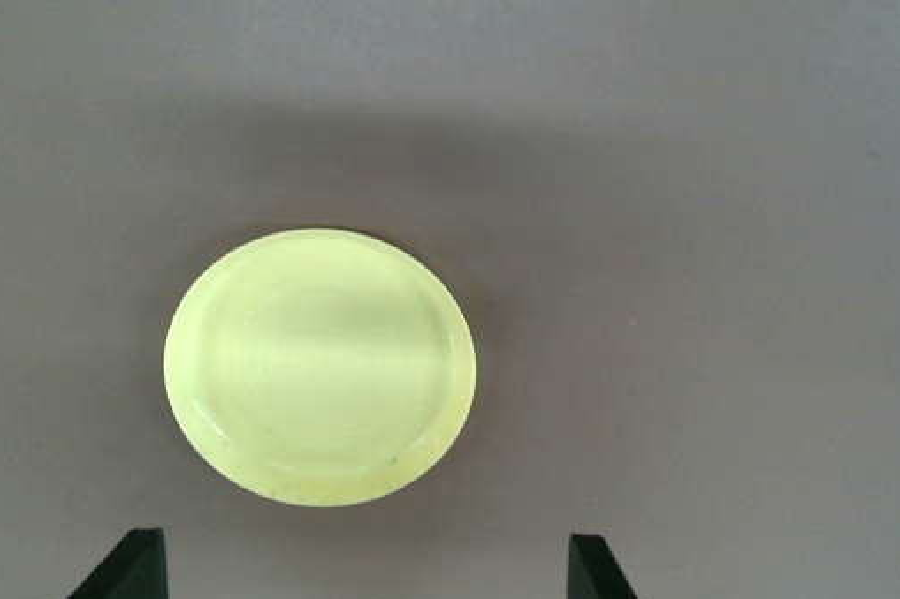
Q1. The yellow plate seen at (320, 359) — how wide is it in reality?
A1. 18.7 cm

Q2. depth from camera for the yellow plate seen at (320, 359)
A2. 42.5 cm

